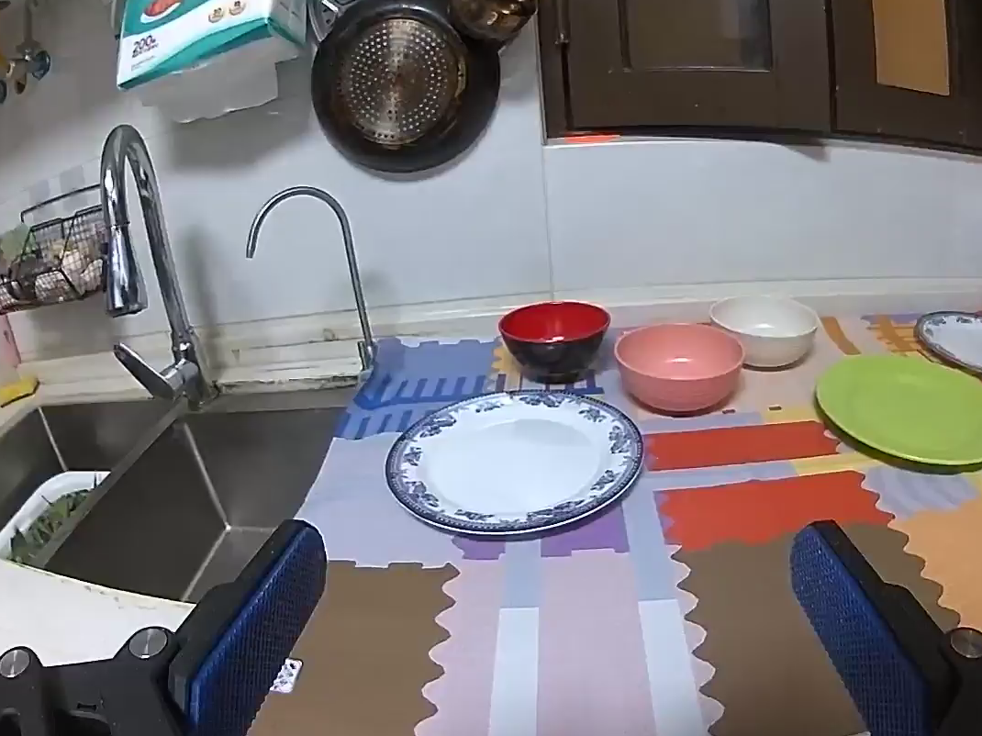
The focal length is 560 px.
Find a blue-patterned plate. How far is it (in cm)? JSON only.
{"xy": [526, 462], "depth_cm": 45.7}
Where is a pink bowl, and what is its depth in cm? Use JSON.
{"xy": [674, 358], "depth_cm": 56.5}
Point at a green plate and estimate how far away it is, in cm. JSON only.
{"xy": [909, 407], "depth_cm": 47.8}
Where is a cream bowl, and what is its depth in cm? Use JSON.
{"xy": [775, 346], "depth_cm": 54.4}
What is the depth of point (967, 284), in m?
0.67
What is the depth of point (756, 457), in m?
0.44
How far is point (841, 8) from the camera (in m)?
0.58
